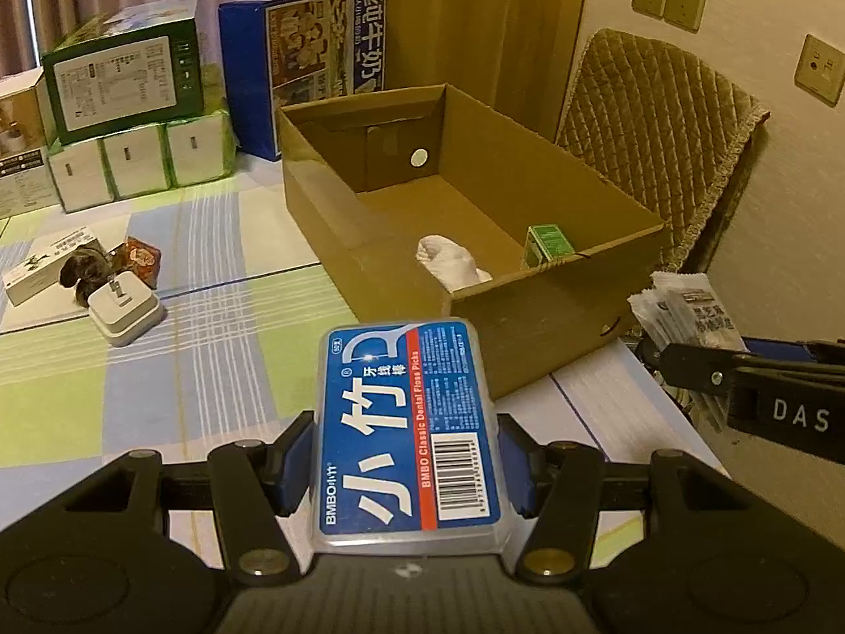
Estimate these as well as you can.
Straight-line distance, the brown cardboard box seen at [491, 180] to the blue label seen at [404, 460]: 468 millimetres.
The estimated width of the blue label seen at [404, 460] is 46 millimetres.
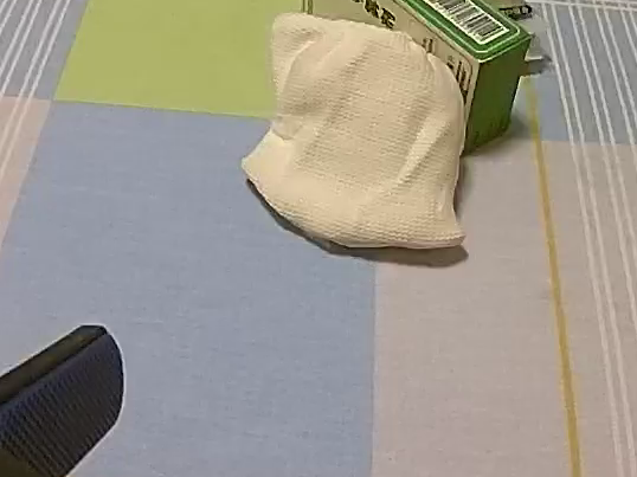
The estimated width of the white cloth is 75 millimetres.
